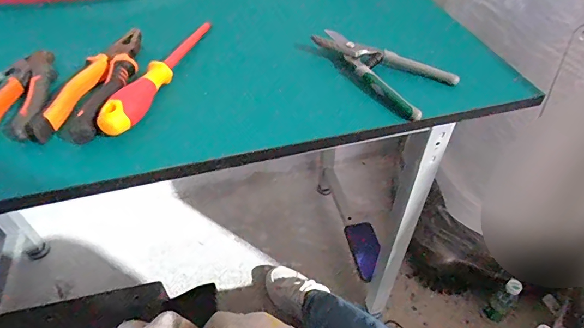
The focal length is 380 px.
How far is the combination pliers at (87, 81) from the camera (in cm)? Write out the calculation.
Edges: (140, 29), (38, 143)
Physical size parallel to the image plane ≈ 17.1 cm
Apparent size = √((140 - 38)² + (143 - 29)²) = 153 px
Distance from the camera = focal length · physical size / apparent size = 380 · 17.1 / 153 = 42.5 cm
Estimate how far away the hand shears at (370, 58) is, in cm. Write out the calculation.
Edges: (312, 35), (455, 85)
Physical size parallel to the image plane ≈ 19.6 cm
Apparent size = √((455 - 312)² + (85 - 35)²) = 151 px
Distance from the camera = focal length · physical size / apparent size = 380 · 19.6 / 151 = 49.3 cm
